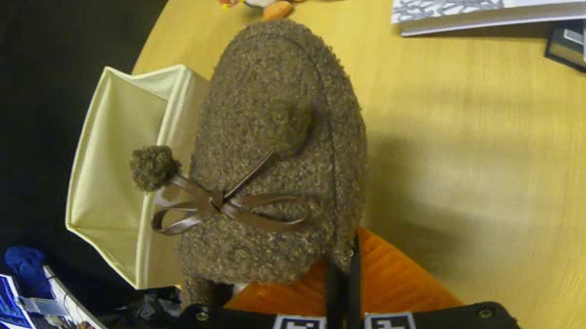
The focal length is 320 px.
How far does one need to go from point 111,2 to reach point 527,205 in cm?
119.9

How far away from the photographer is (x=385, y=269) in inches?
4.38

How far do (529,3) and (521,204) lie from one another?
0.793ft

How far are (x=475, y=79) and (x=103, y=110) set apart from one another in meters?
0.49

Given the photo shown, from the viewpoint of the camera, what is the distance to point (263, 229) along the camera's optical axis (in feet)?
0.40

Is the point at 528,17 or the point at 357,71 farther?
the point at 357,71

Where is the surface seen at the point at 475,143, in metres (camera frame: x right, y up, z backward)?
(0.195, 0.020, -0.301)

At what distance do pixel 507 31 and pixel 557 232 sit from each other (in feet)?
0.93

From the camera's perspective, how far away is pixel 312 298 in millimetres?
99

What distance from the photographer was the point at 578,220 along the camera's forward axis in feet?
0.76

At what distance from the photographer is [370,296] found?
0.312 ft

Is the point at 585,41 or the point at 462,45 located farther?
the point at 462,45

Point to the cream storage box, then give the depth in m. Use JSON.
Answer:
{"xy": [123, 173], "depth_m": 0.434}

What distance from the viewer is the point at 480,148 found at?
29.8cm

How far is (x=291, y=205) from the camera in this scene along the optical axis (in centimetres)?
12.4

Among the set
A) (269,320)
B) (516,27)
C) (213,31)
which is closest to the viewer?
(269,320)

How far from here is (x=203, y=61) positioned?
0.52m

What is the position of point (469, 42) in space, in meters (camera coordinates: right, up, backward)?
(0.215, 0.165, -0.316)

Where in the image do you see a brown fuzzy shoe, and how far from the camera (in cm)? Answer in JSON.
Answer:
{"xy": [278, 153], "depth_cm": 12.8}

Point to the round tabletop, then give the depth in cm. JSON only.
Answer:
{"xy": [538, 173], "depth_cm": 26.3}
